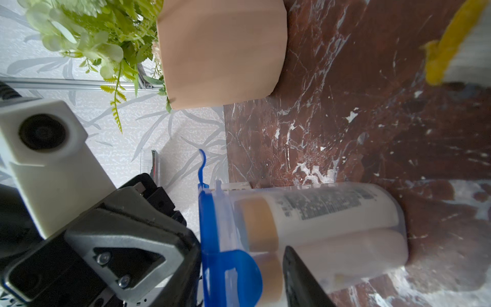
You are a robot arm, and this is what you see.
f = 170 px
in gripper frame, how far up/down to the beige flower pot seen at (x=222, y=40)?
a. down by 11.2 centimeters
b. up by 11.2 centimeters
b.
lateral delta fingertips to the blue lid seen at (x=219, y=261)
Left by 1.1 centimeters
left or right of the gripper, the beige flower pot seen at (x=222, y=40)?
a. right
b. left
b.
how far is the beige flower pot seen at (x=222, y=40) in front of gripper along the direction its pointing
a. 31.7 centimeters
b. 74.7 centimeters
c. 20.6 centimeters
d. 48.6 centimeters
c.
